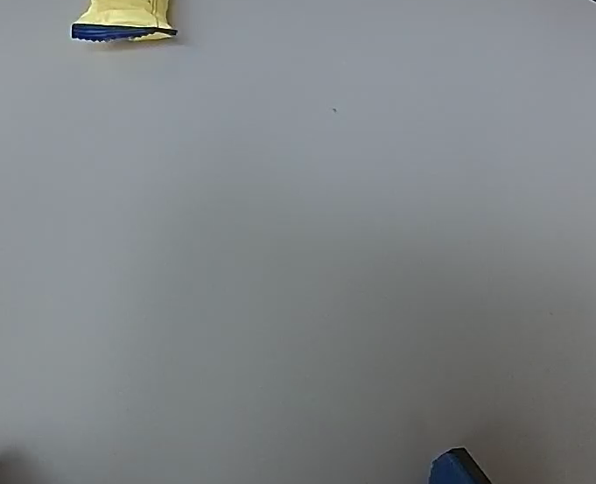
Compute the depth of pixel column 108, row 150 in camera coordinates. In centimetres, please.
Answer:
18.7
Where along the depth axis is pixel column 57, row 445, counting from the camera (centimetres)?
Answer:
11.2
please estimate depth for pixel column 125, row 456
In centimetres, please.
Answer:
11.3
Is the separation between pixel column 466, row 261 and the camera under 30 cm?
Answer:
Yes.
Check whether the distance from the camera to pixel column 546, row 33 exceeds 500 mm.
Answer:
No.
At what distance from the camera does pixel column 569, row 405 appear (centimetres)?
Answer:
13.9
